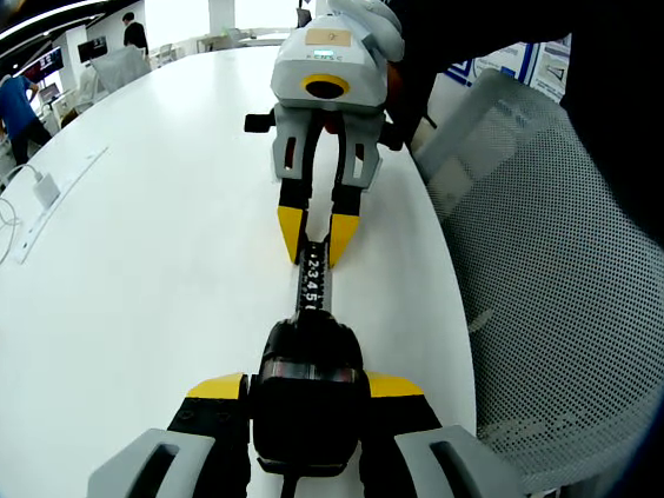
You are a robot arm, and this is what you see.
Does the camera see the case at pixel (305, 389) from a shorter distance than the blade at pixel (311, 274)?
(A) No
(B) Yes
(B) Yes
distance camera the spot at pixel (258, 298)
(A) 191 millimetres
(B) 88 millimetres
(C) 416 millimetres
(A) 191 millimetres
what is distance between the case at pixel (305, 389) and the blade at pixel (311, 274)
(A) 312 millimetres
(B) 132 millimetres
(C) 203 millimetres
(B) 132 millimetres
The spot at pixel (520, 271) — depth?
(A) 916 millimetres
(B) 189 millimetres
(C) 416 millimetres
(B) 189 millimetres
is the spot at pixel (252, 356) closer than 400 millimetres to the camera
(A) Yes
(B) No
(A) Yes
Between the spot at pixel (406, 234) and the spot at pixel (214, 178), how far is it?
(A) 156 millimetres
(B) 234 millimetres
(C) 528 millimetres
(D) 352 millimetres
(B) 234 millimetres
